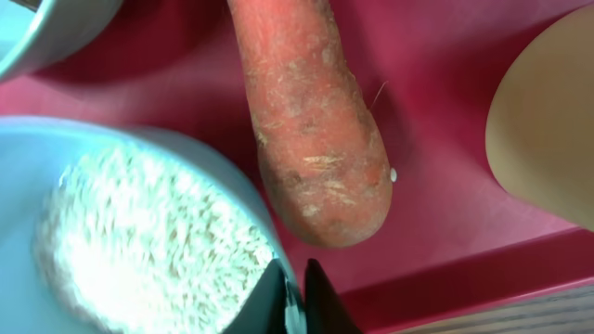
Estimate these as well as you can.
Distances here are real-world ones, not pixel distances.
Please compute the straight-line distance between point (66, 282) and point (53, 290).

0.7 cm

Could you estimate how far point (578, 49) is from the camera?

8.3 cm

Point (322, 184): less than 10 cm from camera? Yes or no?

yes

